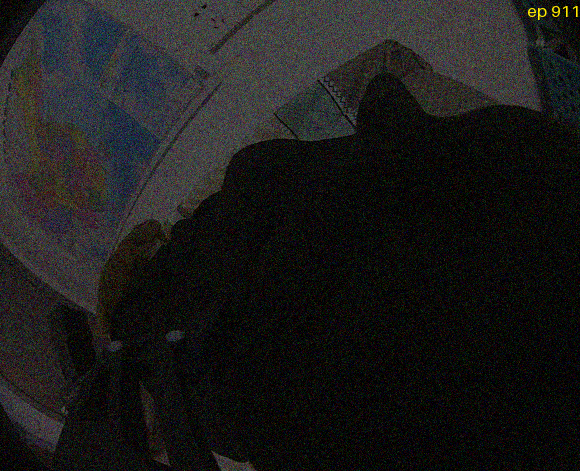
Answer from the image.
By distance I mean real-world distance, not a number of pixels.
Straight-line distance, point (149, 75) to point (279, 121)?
234 millimetres.
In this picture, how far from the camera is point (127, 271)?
358 millimetres.
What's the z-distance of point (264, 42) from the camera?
225 millimetres.
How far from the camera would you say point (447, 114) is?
120 millimetres.
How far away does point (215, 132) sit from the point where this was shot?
327 millimetres.
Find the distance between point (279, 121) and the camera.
307 millimetres.
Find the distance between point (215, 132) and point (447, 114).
328 millimetres.
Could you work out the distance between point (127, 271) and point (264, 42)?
467 millimetres.
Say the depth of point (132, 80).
230 millimetres.
